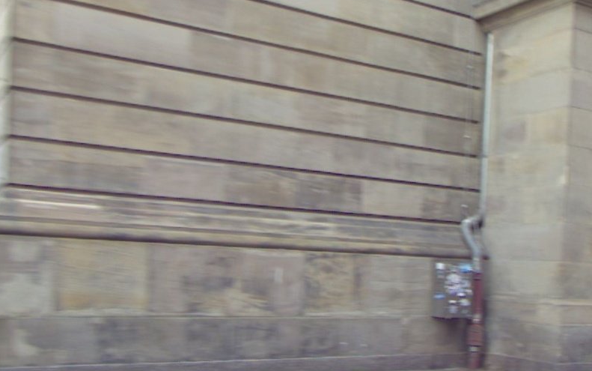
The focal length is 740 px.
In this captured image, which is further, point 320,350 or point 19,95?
point 320,350

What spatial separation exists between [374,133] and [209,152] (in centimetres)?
239

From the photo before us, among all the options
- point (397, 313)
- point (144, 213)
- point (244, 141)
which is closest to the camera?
point (144, 213)

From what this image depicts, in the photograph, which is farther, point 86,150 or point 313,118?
point 313,118

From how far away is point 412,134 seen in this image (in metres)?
10.1

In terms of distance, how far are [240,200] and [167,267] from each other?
4.24ft

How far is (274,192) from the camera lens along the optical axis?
8.93m

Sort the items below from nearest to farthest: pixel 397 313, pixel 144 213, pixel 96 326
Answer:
pixel 96 326
pixel 144 213
pixel 397 313

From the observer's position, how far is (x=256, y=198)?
880 cm

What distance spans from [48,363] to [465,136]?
20.9 ft

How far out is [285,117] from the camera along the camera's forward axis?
914cm

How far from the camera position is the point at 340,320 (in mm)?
8920

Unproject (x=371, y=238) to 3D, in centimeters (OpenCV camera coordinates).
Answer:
(97, 66, 948)

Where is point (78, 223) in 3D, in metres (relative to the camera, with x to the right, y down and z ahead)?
(-2.22, 0.38, 7.57)

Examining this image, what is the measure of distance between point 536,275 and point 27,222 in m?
6.17

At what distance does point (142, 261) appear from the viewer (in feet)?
25.5

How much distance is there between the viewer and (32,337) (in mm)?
7126

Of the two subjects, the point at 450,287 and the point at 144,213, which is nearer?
the point at 144,213

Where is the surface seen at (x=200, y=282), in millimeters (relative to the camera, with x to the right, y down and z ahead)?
(-1053, 1026, 8085)

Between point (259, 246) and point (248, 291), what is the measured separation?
52 cm

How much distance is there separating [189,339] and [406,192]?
367cm

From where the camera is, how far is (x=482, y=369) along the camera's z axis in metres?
9.67

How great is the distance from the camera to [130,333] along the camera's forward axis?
25.0ft
